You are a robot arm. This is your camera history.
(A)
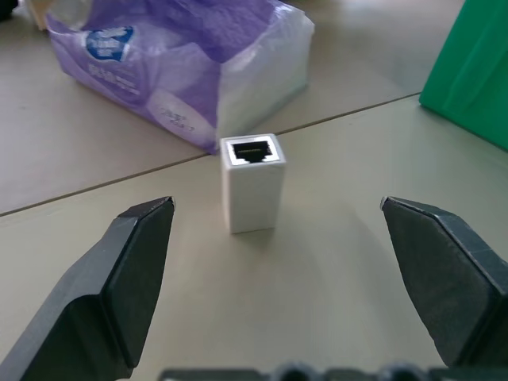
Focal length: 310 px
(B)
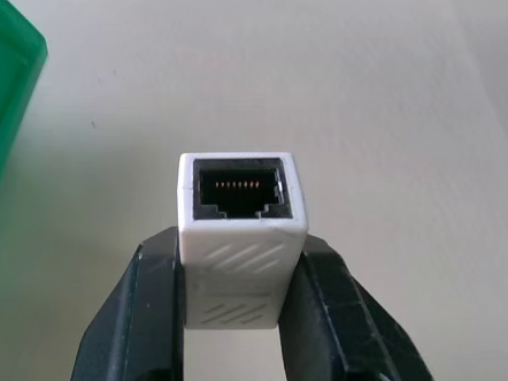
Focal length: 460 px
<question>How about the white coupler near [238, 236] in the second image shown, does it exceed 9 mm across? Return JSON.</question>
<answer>{"estimate": true}</answer>
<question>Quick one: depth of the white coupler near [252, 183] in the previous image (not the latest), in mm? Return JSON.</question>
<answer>{"estimate_mm": 111}</answer>
